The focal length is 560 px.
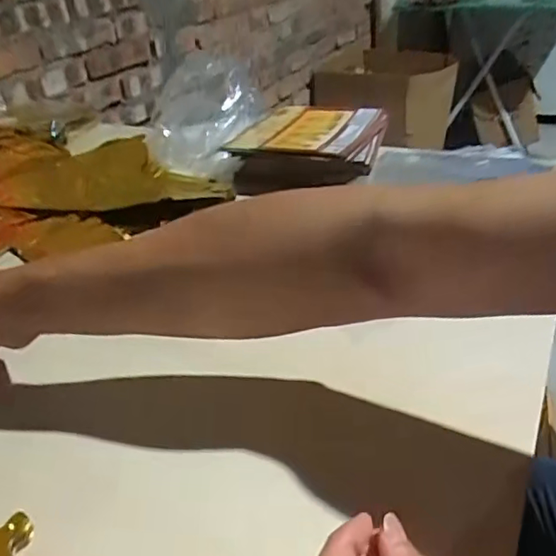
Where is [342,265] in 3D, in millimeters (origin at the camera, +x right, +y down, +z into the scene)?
(36, -6, 318)

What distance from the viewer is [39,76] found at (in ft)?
4.15

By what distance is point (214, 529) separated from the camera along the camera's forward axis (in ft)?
1.06

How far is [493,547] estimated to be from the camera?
29.7cm

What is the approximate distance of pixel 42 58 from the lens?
4.251 feet

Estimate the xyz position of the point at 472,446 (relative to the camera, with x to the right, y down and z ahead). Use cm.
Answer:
(13.1, 11.3, 36.3)

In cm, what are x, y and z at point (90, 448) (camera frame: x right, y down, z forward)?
(-13.0, 11.9, 38.5)

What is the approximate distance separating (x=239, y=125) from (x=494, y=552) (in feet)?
2.15

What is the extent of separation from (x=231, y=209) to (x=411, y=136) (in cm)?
207.5

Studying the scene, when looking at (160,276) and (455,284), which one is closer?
(455,284)

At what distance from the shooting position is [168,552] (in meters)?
0.31

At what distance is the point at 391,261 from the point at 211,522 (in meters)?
0.19

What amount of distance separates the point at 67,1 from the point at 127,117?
26.9cm

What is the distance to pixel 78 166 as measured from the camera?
2.952 feet

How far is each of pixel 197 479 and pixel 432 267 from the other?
0.20 m

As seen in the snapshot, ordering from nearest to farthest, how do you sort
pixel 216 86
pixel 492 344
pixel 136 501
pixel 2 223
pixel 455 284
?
pixel 455 284
pixel 136 501
pixel 492 344
pixel 2 223
pixel 216 86

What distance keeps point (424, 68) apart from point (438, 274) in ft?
6.83

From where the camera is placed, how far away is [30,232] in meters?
0.70

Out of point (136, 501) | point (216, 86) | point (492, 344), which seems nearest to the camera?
point (136, 501)

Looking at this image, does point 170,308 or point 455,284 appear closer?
point 455,284

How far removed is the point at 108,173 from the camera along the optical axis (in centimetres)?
90.0

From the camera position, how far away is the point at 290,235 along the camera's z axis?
32.2cm

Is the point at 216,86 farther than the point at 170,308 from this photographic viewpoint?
Yes
